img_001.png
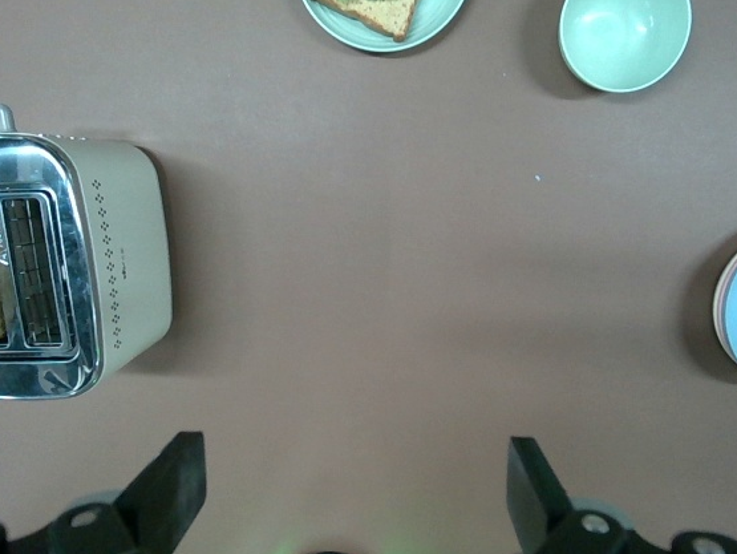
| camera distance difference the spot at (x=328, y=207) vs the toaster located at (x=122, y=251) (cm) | 9.5 |
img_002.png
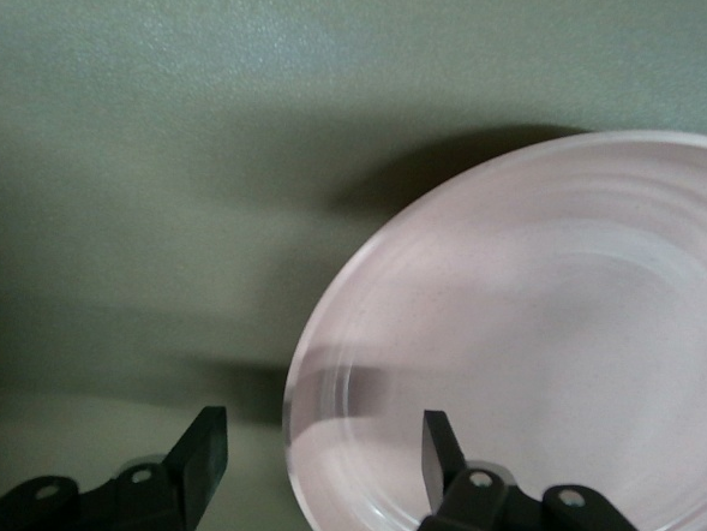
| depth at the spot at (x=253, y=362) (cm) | 17.3 |
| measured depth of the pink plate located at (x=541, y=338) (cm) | 16.9 |
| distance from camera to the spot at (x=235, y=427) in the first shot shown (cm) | 69.2 |
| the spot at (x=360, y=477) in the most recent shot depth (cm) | 18.2 |
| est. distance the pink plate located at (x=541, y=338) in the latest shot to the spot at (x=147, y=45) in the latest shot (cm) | 16.2 |
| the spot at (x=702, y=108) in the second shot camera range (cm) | 14.4 |
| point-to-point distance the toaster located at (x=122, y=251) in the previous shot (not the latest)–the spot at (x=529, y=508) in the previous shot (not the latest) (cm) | 50.4 |
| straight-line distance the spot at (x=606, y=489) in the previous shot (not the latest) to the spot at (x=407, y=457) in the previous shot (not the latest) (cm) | 27.1 |
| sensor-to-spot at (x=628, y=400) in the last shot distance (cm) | 17.7 |
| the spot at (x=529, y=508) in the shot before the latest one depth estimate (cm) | 12.5 |
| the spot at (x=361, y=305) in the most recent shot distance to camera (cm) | 16.0 |
